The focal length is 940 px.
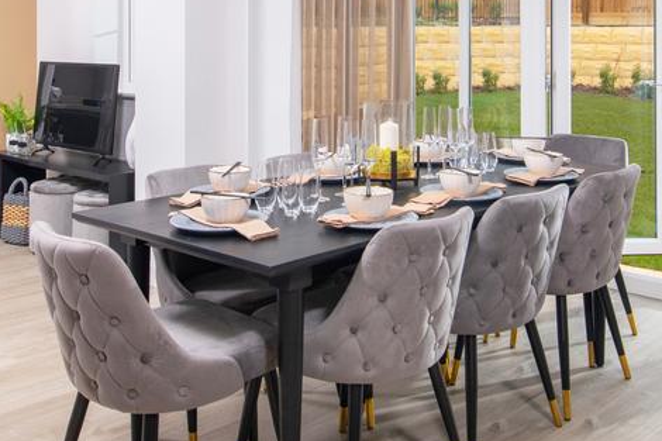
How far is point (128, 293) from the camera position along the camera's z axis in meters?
2.17

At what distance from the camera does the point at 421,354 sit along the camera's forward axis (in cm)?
259

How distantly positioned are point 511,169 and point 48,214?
326 cm

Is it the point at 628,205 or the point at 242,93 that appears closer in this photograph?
the point at 628,205

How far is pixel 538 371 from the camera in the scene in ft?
11.7

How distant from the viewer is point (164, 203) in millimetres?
3078

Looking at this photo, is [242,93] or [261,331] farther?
[242,93]

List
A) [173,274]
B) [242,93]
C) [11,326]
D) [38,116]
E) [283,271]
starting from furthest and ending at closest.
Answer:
[38,116] > [242,93] > [11,326] > [173,274] > [283,271]

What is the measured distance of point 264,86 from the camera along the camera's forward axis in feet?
17.3

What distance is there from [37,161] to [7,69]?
3.01ft

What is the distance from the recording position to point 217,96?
17.1 feet

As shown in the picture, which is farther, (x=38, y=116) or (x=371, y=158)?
(x=38, y=116)

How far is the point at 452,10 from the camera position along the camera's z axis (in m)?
5.65

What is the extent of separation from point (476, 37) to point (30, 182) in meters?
3.23

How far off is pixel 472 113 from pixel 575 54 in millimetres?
685

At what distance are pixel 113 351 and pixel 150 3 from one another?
3.30 m

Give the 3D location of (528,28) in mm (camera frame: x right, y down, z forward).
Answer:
(1088, -1057, 5176)

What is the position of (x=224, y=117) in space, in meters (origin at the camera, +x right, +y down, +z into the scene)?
(-0.60, -0.58, 5.26)

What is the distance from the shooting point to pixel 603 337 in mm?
3885

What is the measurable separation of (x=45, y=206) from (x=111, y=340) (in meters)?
3.84

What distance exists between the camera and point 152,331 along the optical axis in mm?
2217

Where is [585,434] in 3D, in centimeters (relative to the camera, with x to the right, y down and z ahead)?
(86, 72, 325)

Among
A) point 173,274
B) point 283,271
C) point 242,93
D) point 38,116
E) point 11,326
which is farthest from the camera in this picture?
point 38,116
